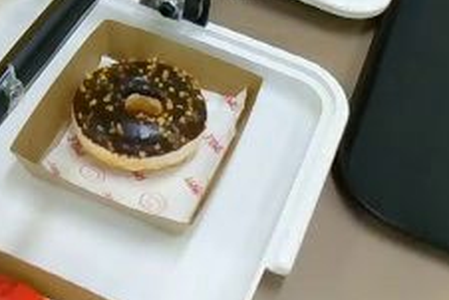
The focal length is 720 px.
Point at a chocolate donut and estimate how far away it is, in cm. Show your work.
Pixel: (138, 106)
Endpoints: (74, 115), (205, 115)
Size in the image = 205 - 74 = 131 px
True size ≈ 9.1 cm
Distance from the camera = focal length * true size / size in the image = 720 * 9.1 / 131 = 50.0 cm
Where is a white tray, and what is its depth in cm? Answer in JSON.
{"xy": [187, 285], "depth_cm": 44.6}
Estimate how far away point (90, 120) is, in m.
0.484
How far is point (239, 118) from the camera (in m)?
0.519
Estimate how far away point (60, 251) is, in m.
0.453
